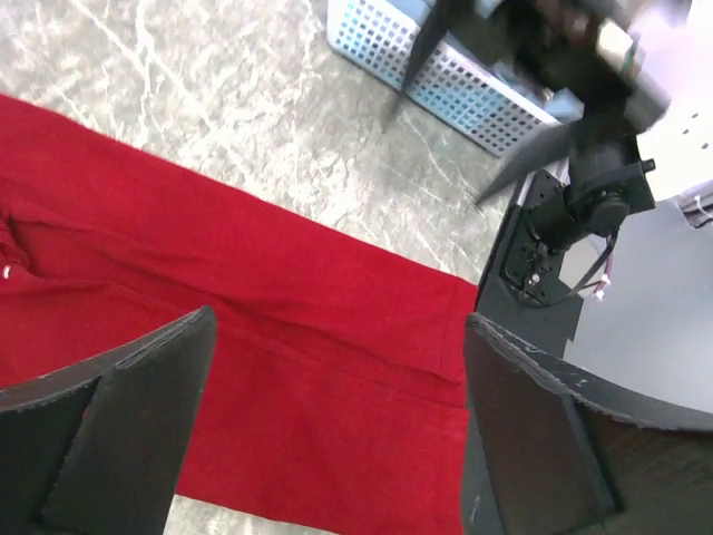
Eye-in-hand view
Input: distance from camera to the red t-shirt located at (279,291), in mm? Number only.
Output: 379
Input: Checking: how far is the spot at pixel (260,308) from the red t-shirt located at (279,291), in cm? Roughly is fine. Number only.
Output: 2
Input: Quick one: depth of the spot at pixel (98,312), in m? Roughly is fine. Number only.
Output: 0.32
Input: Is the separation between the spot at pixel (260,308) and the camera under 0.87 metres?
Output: yes
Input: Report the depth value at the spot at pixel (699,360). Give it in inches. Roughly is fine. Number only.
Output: 22
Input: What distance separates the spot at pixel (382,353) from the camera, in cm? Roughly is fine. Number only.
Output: 39
